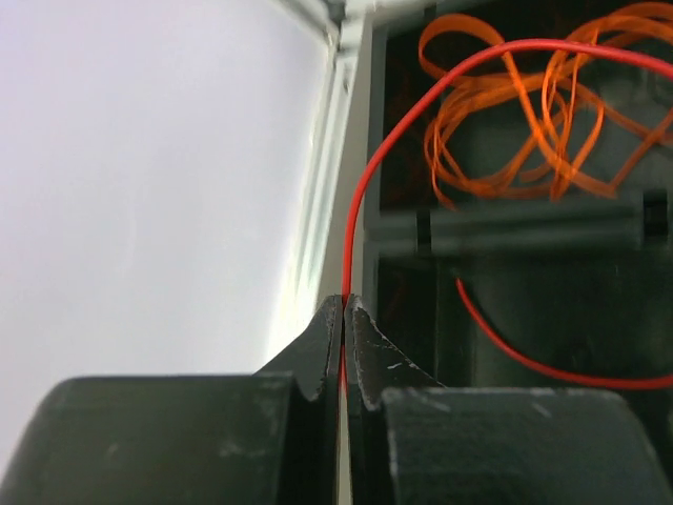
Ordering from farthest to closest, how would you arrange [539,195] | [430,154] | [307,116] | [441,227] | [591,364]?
[307,116] > [430,154] > [539,195] > [591,364] > [441,227]

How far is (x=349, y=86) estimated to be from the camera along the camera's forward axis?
0.362 m

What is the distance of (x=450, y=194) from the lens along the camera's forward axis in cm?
26.9

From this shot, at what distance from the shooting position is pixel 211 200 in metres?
0.332

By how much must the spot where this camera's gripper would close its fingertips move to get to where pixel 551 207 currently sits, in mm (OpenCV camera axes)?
(84, -37, 16)

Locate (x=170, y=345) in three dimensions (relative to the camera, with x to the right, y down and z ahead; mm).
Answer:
(-134, 72, 321)

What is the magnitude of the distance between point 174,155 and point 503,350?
0.858 feet

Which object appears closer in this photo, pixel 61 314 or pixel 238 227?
pixel 61 314

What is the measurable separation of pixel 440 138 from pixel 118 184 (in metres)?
0.218

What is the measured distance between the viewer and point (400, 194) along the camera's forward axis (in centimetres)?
23.4

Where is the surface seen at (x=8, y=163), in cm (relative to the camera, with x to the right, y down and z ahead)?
(-18.5, -5.0, 22.6)

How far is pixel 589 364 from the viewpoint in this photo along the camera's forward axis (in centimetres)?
21.4

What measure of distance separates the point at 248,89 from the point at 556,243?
0.915ft

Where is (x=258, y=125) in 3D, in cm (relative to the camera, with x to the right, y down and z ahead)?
(-7.3, -11.1, 35.6)

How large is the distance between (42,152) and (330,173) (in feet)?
0.680

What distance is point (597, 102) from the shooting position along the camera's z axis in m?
0.225

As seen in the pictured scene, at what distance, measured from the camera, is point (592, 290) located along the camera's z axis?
0.711ft

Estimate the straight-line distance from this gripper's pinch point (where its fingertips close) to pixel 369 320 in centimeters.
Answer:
3.3

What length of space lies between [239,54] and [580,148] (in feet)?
0.861

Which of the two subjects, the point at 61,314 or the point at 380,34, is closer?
the point at 380,34

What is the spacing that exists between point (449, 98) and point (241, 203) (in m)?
0.188

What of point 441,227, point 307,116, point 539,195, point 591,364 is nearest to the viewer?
point 441,227

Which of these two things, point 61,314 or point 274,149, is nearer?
point 61,314

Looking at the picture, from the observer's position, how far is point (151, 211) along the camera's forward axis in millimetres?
295

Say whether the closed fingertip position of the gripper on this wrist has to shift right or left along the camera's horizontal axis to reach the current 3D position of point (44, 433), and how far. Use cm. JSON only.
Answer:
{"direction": "left", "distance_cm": 2.4}

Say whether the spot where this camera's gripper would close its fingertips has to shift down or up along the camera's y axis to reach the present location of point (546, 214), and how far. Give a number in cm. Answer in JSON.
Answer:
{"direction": "up", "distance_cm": 3.5}

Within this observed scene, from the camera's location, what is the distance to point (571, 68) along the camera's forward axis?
0.231 metres
